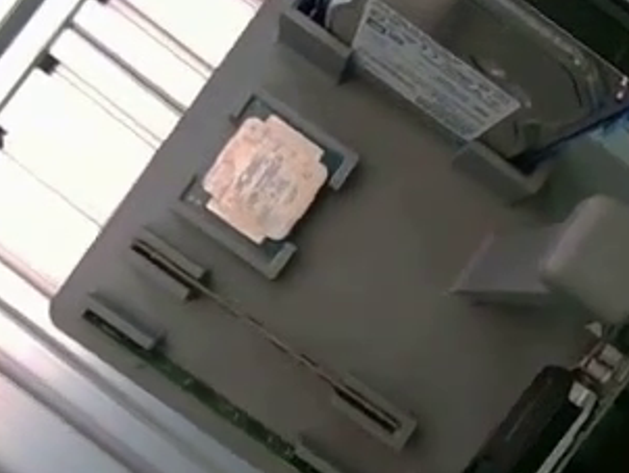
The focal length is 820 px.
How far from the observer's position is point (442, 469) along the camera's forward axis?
35.8cm

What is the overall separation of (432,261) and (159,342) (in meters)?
0.126

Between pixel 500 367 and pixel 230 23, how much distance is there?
19.7 cm

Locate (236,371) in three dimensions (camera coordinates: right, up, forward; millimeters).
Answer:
(-35, -60, 360)

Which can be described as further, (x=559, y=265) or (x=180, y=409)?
(x=180, y=409)

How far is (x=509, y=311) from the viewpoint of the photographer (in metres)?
0.368

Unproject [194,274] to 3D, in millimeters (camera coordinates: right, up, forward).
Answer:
(-50, -16, 339)

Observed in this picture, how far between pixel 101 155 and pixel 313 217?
0.331ft

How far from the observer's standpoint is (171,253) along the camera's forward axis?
1.114 feet

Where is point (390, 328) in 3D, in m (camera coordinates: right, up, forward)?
(0.034, -0.041, 0.364)

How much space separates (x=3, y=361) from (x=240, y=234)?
12.4 centimetres

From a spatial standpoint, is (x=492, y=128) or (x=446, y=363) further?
(x=446, y=363)

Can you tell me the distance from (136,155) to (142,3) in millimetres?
69

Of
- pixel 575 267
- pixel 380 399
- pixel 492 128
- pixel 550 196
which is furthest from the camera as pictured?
pixel 550 196

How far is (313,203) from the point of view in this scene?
365 mm

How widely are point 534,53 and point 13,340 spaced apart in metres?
0.257

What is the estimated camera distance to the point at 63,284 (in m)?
0.362

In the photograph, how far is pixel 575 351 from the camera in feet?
1.203

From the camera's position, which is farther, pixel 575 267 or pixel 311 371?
pixel 311 371

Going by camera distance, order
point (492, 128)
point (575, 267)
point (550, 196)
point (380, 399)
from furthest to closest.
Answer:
point (550, 196), point (380, 399), point (492, 128), point (575, 267)

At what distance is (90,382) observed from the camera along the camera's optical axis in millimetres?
367

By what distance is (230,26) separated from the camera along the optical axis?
0.377m

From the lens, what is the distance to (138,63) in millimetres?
376
